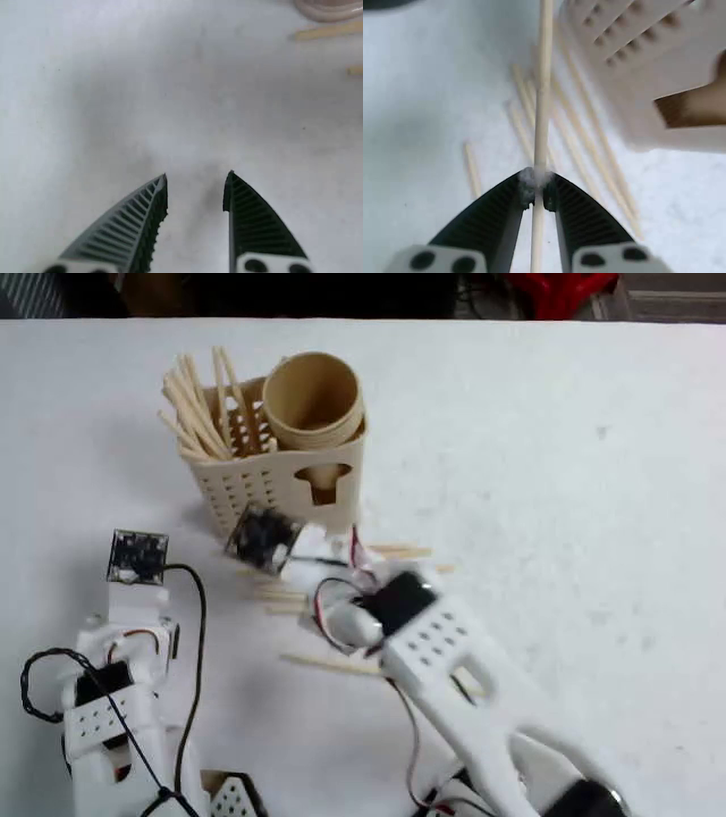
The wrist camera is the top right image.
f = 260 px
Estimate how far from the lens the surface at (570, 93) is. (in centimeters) 23.9 cm.
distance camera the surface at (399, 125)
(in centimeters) 21.1 cm.
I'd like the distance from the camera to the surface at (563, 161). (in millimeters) 236 mm.
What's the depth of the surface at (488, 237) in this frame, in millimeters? 90 mm.
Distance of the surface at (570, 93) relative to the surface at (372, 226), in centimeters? 20.2 cm.
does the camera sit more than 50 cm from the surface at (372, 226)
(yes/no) No.
